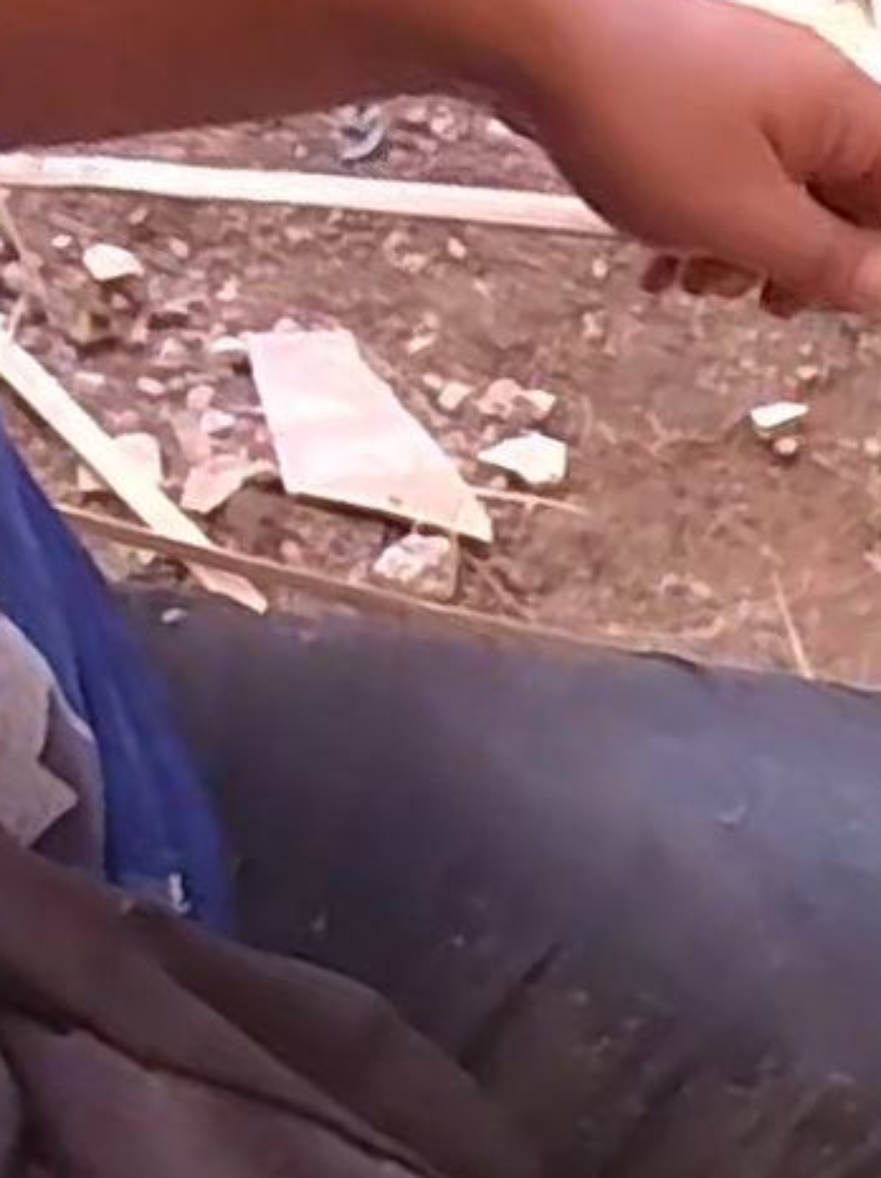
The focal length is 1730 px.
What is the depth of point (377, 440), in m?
1.000
